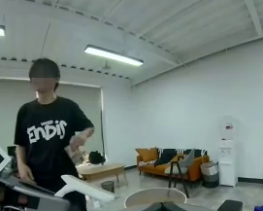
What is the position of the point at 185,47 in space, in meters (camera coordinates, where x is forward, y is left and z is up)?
(2.785, -1.050, 1.218)

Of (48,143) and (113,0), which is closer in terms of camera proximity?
(48,143)

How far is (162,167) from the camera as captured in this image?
2675mm

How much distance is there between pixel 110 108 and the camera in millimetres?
3996

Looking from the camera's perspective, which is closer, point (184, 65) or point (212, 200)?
point (212, 200)

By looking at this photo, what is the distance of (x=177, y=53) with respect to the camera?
305.7 cm

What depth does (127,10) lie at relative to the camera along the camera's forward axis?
1.930 metres

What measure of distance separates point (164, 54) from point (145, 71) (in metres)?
1.129

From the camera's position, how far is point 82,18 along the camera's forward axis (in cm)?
197.4

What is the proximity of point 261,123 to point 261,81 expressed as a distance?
75.1 centimetres

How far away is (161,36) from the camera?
250.1 cm

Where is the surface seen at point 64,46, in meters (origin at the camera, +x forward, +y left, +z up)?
(2.686, 1.258, 1.099)

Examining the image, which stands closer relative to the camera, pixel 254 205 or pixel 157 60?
pixel 254 205

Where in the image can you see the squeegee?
(86, 190)

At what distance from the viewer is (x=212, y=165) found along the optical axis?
2122 millimetres

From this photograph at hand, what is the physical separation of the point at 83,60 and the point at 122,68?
962 mm

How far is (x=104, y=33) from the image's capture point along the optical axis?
217.8cm

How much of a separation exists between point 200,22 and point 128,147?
3.433m
